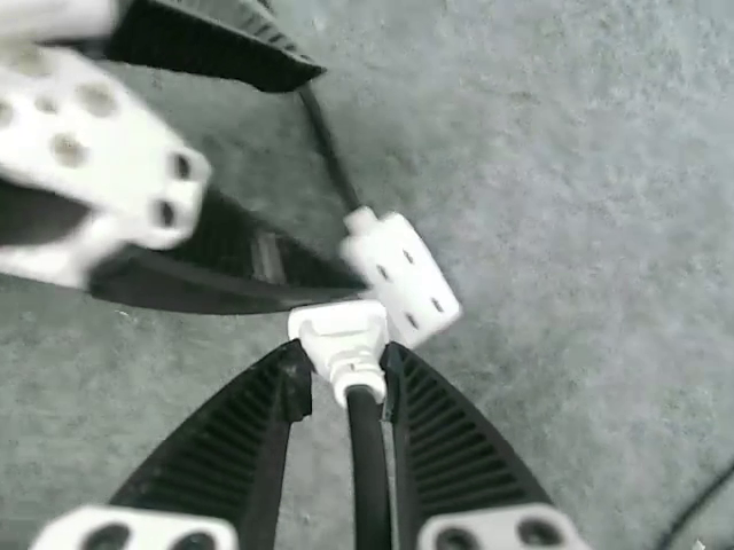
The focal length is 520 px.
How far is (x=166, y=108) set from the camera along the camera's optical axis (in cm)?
19.9

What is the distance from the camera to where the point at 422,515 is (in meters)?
0.081

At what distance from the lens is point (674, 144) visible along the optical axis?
25.3cm

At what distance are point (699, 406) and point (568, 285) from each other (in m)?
0.096

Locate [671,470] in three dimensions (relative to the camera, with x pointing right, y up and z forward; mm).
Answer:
(145, -96, 255)

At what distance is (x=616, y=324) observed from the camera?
24.6cm

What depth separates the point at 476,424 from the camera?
101 millimetres

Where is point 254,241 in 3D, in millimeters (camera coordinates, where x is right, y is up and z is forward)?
(-33, 9, 140)

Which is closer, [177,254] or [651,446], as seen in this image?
[177,254]

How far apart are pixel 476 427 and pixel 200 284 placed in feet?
0.236

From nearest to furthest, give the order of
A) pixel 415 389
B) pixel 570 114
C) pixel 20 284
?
pixel 415 389
pixel 20 284
pixel 570 114

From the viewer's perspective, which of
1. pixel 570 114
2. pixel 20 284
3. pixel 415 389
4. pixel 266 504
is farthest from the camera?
pixel 570 114

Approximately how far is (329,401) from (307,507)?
4.4cm

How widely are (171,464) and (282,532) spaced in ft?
0.475

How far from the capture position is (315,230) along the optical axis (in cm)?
21.2

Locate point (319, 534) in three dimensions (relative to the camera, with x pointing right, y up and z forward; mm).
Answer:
(-24, -107, 214)

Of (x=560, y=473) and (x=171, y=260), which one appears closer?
(x=171, y=260)

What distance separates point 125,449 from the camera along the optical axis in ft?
0.644

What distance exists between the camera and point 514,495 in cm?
8.4

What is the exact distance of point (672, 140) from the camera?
253 mm

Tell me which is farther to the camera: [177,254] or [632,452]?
[632,452]

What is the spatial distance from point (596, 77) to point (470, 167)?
78mm
